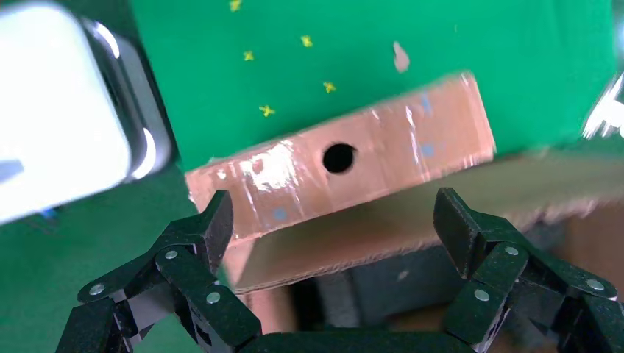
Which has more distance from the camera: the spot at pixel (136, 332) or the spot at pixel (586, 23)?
The spot at pixel (586, 23)
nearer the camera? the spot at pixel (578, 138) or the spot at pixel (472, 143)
The spot at pixel (472, 143)
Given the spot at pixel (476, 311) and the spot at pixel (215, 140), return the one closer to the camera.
The spot at pixel (476, 311)
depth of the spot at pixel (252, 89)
39.8 cm
